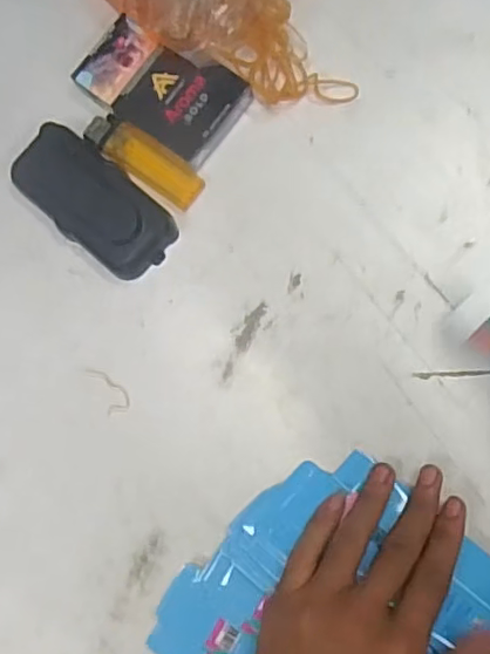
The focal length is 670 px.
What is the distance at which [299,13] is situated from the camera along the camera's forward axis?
424 mm

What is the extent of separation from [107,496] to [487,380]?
0.760 ft

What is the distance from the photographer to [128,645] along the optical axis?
0.383m

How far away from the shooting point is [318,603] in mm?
329

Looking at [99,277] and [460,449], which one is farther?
[99,277]

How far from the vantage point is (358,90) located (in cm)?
41.6

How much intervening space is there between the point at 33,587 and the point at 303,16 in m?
0.384

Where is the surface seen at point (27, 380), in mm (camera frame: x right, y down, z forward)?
(-132, 33, 407)

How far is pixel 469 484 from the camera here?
1.229ft

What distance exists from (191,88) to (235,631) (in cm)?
31.6

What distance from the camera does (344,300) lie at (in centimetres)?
39.9

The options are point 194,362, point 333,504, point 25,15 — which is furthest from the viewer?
point 25,15

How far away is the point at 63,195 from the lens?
40.4cm

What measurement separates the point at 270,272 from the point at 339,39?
0.502 ft

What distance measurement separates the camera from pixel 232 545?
373 mm

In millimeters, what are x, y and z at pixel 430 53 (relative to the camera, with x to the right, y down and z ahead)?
(114, -168, 416)

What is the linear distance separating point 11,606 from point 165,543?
0.099 metres

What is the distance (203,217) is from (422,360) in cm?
15.8

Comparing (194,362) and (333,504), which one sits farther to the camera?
(194,362)

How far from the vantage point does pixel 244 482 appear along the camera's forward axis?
0.389 meters

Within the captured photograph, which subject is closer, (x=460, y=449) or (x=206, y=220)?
(x=460, y=449)

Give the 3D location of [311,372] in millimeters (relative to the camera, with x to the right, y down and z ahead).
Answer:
(39, 27, 394)

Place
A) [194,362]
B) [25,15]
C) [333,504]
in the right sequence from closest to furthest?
[333,504] → [194,362] → [25,15]
